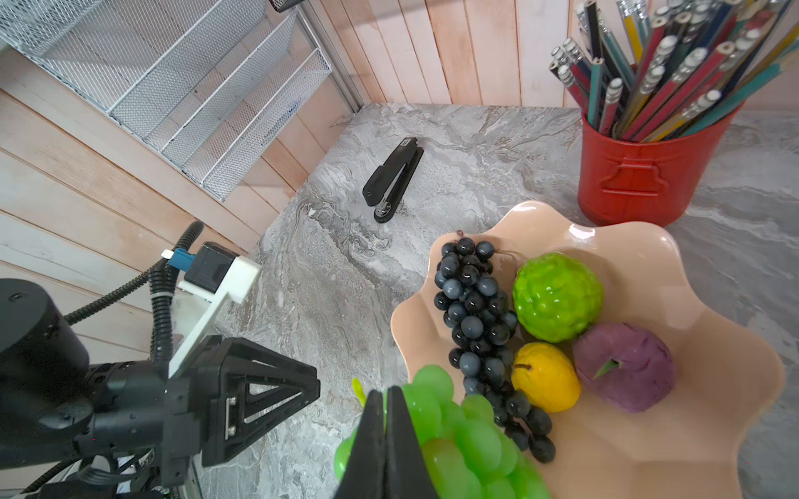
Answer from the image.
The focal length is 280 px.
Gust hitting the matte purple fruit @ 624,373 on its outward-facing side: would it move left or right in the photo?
left
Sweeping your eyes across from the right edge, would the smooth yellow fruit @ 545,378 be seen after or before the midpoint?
before
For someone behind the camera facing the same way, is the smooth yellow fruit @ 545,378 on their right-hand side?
yes
